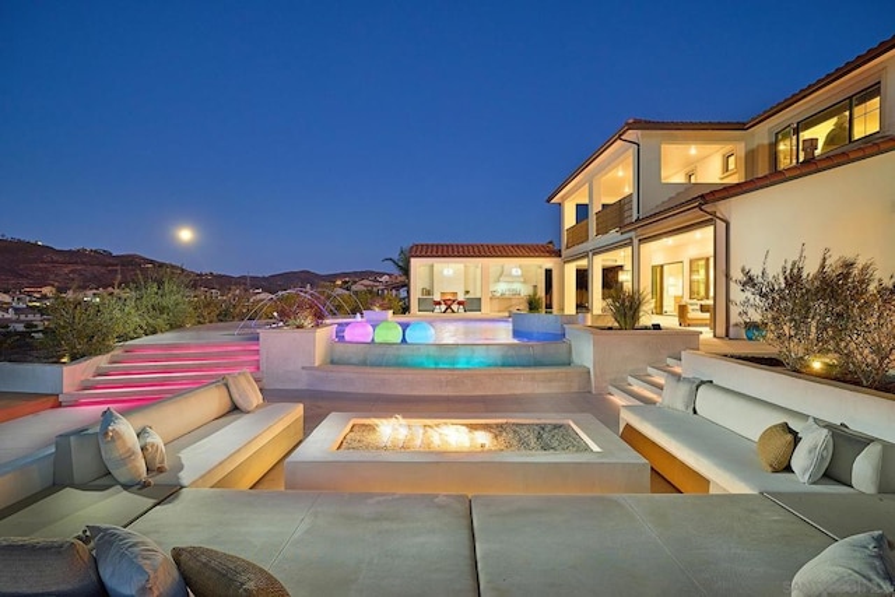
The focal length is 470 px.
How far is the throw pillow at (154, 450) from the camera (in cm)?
366.2
